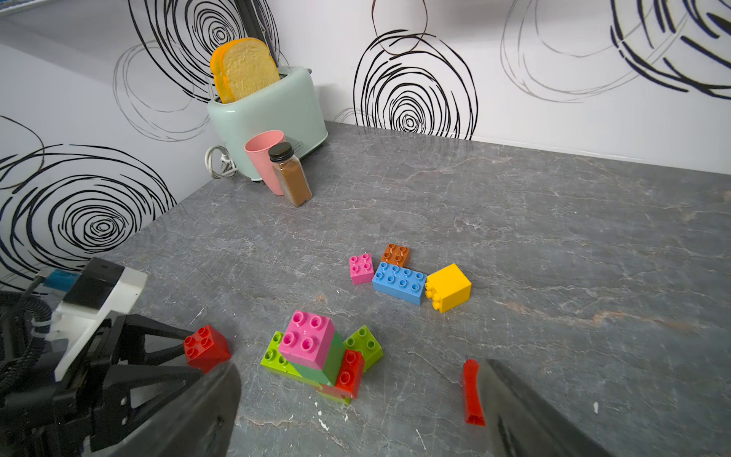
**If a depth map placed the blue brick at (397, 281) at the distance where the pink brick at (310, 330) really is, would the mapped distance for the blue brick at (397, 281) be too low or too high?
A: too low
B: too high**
A: too low

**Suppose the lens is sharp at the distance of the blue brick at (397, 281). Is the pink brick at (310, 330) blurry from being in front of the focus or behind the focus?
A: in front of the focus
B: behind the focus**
A: in front of the focus

